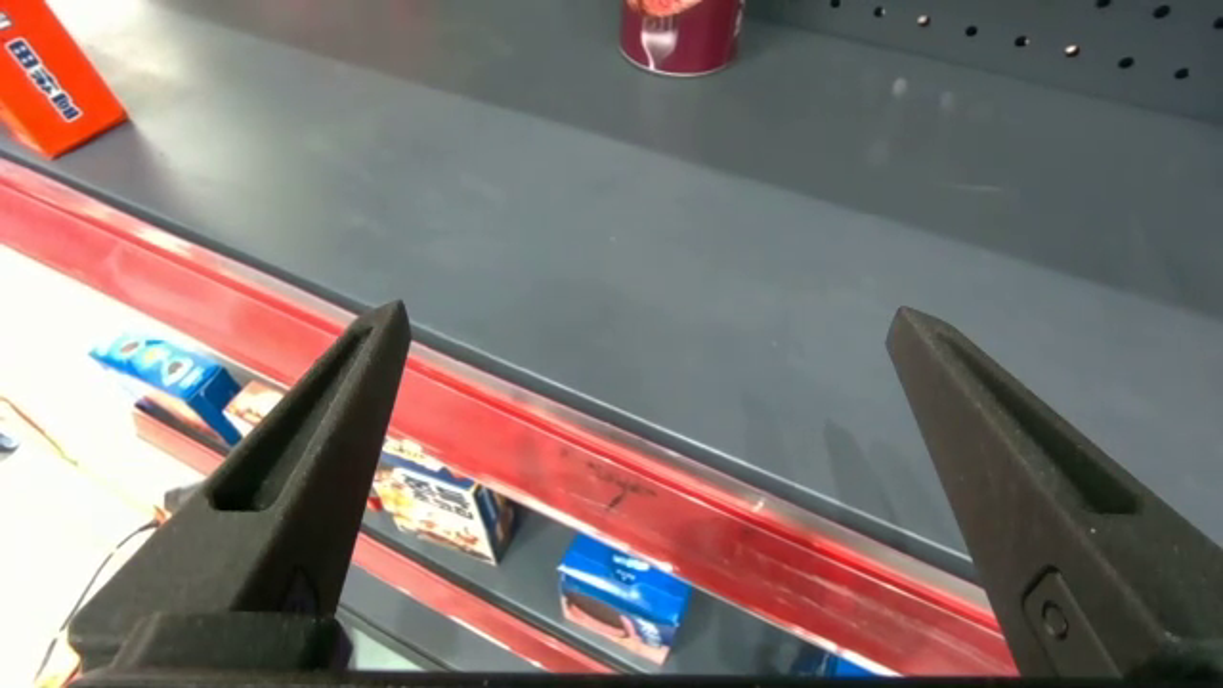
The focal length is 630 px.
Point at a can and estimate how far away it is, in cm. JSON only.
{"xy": [677, 31], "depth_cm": 32.9}
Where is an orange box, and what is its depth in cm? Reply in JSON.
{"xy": [62, 107], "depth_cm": 28.4}
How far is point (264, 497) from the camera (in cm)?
8.0
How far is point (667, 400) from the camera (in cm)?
21.7
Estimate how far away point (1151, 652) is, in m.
0.06
